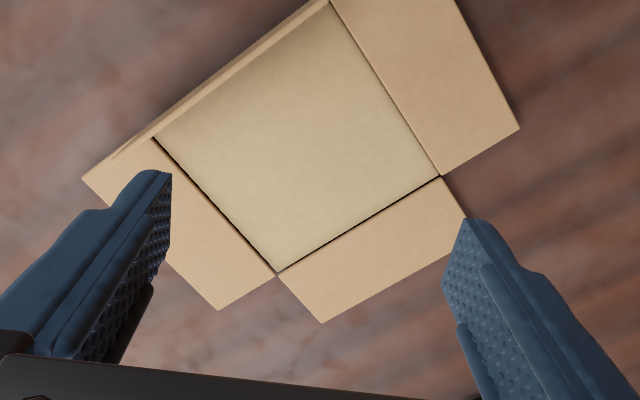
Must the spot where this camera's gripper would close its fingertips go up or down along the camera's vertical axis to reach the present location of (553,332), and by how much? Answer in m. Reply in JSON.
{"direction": "down", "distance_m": 0.019}

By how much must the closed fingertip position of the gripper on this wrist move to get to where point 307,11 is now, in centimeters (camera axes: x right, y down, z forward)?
(-0.3, -8.5, 2.6)

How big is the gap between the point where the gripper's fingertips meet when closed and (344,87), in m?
0.115

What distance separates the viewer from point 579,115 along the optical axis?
255 millimetres

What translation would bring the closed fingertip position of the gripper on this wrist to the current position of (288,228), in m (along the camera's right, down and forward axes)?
(-0.018, 0.007, 0.127)

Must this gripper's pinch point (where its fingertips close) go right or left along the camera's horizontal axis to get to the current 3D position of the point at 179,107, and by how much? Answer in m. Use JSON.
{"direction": "left", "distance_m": 0.059}

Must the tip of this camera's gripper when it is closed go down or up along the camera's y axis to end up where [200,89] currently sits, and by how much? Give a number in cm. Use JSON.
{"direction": "up", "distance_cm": 5.9}

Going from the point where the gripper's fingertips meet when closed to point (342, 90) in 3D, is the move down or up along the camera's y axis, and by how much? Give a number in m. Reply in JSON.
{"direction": "up", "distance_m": 0.069}

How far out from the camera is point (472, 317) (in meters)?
0.134

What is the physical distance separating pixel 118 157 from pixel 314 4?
4.29 inches

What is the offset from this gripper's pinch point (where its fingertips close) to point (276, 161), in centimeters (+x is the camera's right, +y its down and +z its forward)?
(-2.3, -3.3, 10.7)

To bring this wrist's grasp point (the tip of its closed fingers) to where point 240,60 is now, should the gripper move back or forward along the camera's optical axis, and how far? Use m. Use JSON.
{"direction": "forward", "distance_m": 0.035}

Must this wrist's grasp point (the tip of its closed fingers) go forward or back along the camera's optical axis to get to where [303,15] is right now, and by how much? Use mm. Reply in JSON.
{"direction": "forward", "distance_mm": 27}

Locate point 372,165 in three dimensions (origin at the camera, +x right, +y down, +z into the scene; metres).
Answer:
(0.030, -0.020, 0.263)

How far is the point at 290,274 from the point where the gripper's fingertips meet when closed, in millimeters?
145

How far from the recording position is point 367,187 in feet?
0.882

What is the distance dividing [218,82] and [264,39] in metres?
0.029

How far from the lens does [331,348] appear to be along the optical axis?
329mm

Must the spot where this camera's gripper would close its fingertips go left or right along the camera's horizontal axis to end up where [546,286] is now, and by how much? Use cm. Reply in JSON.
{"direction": "right", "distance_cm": 6.1}

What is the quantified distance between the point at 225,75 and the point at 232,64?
12 millimetres
